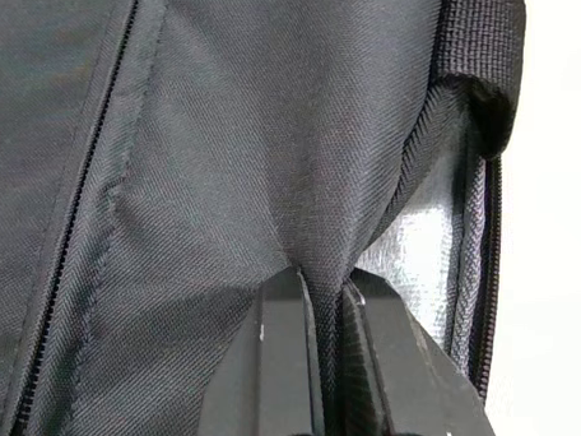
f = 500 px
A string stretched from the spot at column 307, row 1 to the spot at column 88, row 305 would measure 8.3 cm.
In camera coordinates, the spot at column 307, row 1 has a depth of 11.5 cm.
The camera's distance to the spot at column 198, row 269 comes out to 10.4 cm.
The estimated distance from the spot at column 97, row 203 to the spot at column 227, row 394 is 6.3 cm.
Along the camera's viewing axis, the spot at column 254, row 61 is 11.7 cm out.
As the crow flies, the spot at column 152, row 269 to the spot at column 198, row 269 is 1.0 cm.
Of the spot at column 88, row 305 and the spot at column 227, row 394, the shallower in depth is the spot at column 227, row 394.
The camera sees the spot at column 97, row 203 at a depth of 11.1 cm.
